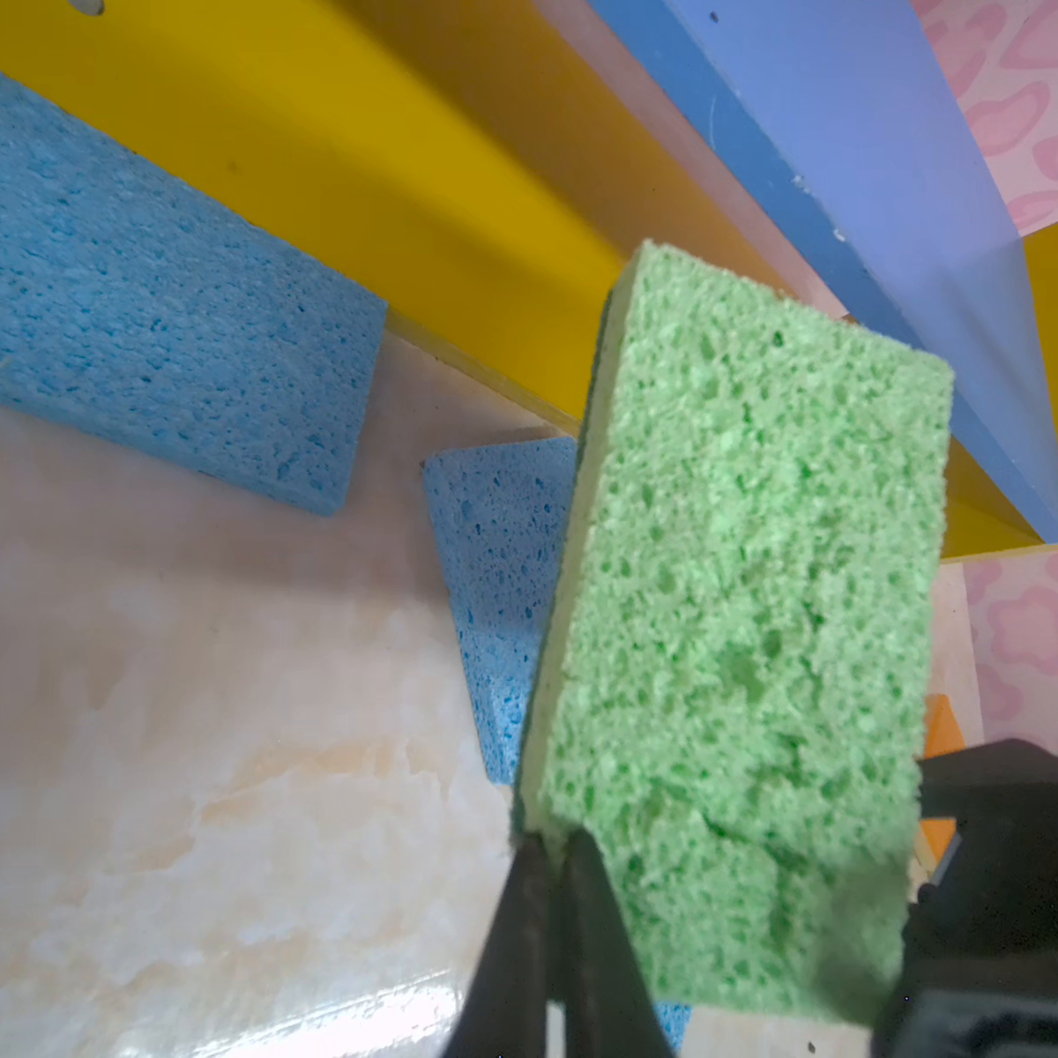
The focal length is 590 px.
Which way, right or left, would the blue sponge at (30, 270) travel in the picture if someone kicked it straight away from the green sponge at (729, 692)? Left.
Explaining to a person looking back at the camera: is the blue sponge at (30, 270) on their left or right relative to the green sponge at (729, 692)? Right.
Suppose one were moved onto the camera's line of sight to the other, both keeping their distances. Which of the blue sponge at (30, 270) or the green sponge at (729, 692) would be blocked? The blue sponge.
